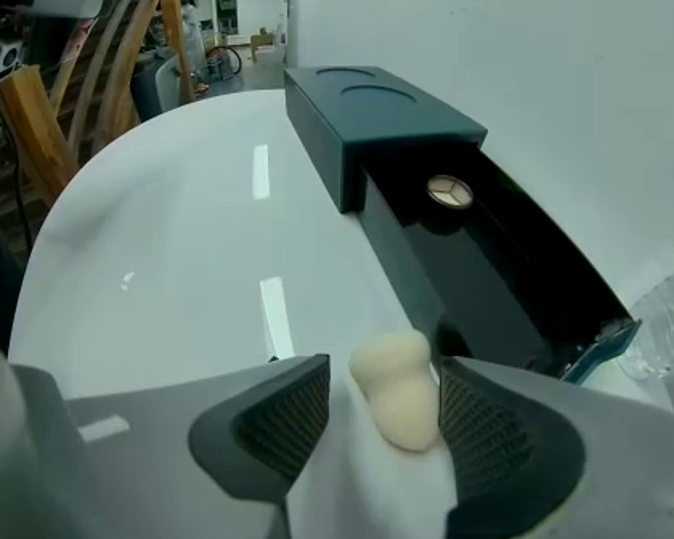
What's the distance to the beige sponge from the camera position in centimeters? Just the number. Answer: 11.8
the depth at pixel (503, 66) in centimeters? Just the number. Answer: 19.5
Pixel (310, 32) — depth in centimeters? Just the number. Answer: 119.6
